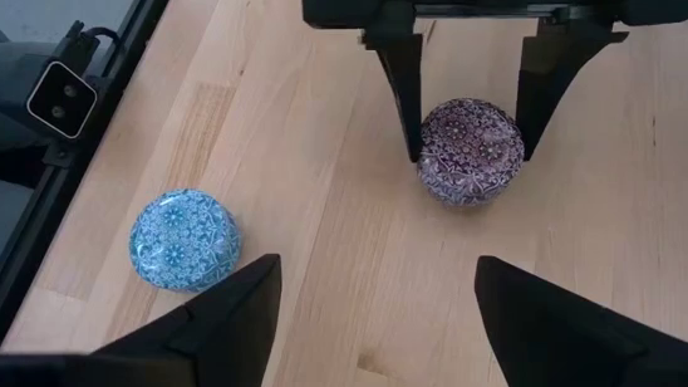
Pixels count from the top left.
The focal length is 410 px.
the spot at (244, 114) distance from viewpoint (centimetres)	31.0
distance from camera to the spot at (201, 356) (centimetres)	6.0
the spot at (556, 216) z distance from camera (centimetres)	26.1
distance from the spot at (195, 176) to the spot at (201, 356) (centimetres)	25.4
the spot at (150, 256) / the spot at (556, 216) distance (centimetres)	25.2
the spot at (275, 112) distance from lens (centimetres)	30.9
